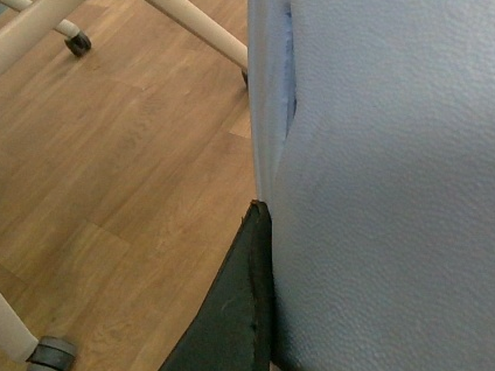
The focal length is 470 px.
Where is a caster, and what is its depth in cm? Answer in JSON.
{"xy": [53, 358], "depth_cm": 63.1}
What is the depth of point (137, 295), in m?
0.668
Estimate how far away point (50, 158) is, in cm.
95.3
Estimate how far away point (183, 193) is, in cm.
78.0
